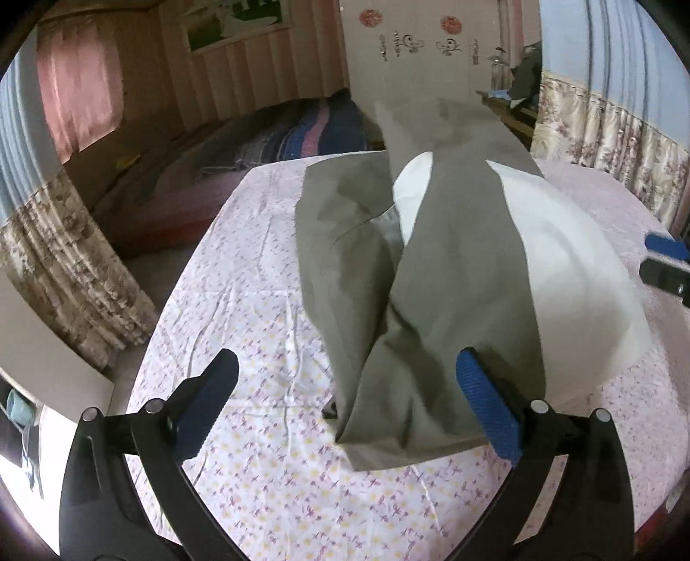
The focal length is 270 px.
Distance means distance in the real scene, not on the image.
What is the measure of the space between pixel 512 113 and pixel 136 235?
2.711m

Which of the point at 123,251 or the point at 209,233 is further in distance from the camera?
the point at 123,251

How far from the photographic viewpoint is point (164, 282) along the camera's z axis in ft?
4.416

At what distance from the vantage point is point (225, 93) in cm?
242.6

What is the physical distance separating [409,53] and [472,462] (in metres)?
2.767

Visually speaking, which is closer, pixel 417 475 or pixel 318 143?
pixel 417 475

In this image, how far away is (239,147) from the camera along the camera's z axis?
131.9 cm

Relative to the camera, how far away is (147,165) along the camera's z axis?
1.620 m

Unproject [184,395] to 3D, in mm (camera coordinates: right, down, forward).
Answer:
(-53, 39, 69)

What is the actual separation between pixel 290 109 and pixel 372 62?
90.3 cm

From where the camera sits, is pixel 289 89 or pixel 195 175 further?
pixel 289 89

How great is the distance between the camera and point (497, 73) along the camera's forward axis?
1.682m

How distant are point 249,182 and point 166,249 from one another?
1559 millimetres

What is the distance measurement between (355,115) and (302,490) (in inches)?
77.35

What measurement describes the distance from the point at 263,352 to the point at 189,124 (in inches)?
147.14

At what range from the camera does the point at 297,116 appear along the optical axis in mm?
1806

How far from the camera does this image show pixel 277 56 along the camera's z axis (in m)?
2.177

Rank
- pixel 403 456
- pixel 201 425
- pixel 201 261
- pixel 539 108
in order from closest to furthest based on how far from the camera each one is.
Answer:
pixel 201 425
pixel 403 456
pixel 201 261
pixel 539 108

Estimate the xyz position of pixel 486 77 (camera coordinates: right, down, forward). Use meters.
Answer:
(1.402, -1.969, 1.807)

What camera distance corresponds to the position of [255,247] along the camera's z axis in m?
0.321

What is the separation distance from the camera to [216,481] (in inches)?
5.19

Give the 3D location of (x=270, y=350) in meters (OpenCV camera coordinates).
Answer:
(-0.064, 0.064, 0.215)

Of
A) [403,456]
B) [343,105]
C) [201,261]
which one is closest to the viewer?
[403,456]
